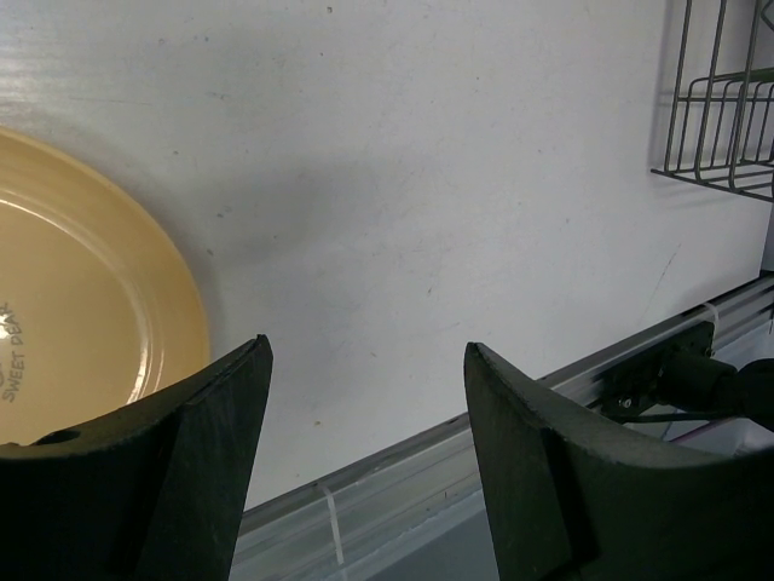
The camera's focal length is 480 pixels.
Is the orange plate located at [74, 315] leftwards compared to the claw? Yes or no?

Yes.

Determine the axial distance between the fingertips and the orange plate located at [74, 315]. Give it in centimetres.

4.7 cm.

